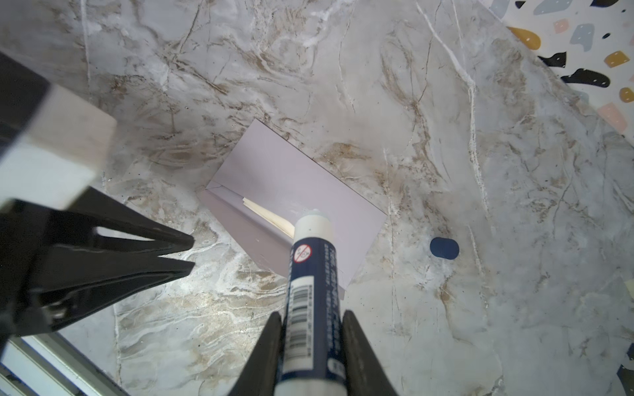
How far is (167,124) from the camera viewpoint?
11.32 inches

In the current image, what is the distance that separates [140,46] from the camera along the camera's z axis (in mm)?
293

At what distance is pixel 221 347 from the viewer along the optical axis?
0.272 m

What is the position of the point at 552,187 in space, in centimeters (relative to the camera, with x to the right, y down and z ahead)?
(36.4, -1.2, 33.6)

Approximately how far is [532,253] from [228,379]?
1.460 ft

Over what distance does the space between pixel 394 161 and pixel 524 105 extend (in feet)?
0.762

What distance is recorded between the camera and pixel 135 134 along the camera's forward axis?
0.283m

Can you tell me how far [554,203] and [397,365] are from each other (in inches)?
12.74

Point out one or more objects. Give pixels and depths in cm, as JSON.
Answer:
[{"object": "letter", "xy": [266, 216], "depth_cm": 29.0}, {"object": "uncapped blue-and-white glue stick", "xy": [310, 271], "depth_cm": 10.0}, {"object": "small dark blue cap", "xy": [444, 247], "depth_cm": 28.7}, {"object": "table", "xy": [446, 137], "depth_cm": 32.6}]

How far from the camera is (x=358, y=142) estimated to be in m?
0.312

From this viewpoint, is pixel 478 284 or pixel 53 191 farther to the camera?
pixel 478 284

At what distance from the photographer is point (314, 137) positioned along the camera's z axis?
306 millimetres

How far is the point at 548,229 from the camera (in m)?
0.329

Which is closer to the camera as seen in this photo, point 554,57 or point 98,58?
point 98,58

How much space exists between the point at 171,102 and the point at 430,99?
0.361m

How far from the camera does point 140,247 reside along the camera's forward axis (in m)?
0.166

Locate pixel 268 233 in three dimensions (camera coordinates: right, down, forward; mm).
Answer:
(-57, 46, 288)

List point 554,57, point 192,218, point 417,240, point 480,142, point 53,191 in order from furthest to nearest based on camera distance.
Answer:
point 554,57 → point 480,142 → point 417,240 → point 192,218 → point 53,191
